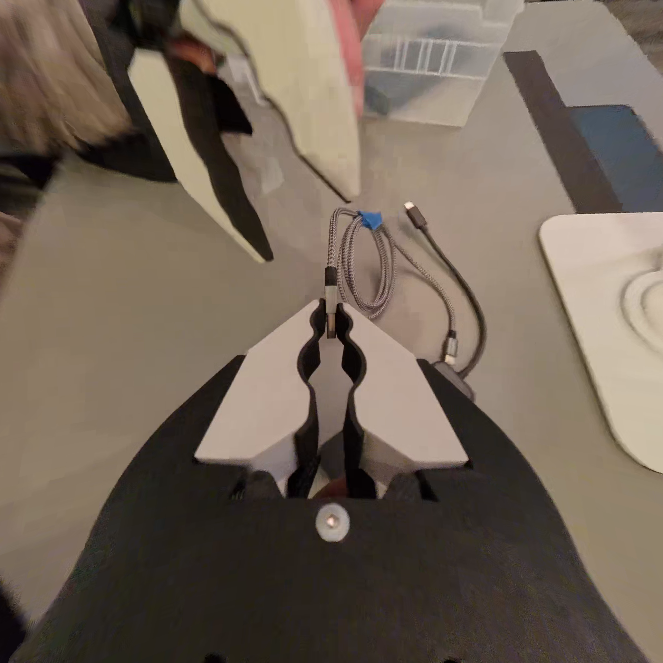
What distance is the spot at (35, 477) from the camera at? Measure in centimetres. Round it. Write numbers in words. Answer: Twenty-one centimetres
For the log: distance between the spot at (525, 51) and the spot at (35, 477)? Measure in centimetres. Round it. Write numbers in words. Answer: Seventy-three centimetres
How far do you reckon the spot at (33, 179) is from the spot at (186, 438)? Measure in centimetres. Round it. Write numbers in words. Answer: Seventy-two centimetres
I'm trying to tell which is farther from the camera, the spot at (169, 215) or the spot at (551, 433). Answer: The spot at (169, 215)
